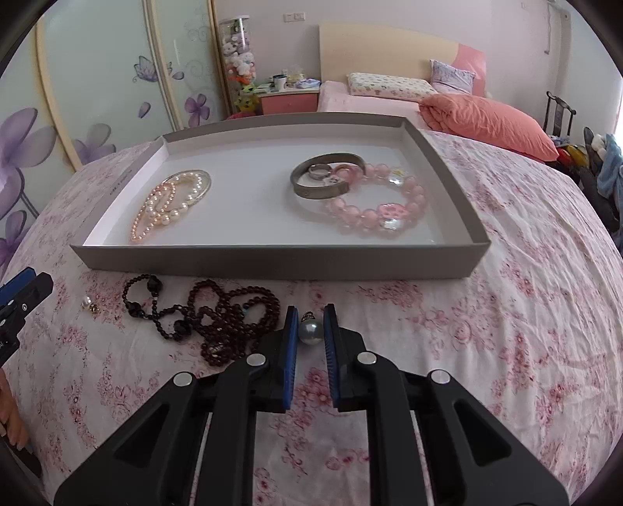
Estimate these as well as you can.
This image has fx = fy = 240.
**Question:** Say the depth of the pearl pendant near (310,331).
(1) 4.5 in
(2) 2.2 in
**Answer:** (1) 4.5 in

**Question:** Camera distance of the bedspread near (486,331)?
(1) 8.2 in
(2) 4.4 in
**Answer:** (2) 4.4 in

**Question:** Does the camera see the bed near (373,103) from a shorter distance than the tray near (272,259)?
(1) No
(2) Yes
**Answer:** (1) No

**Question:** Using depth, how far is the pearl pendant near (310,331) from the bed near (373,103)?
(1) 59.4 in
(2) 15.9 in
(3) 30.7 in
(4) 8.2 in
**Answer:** (1) 59.4 in

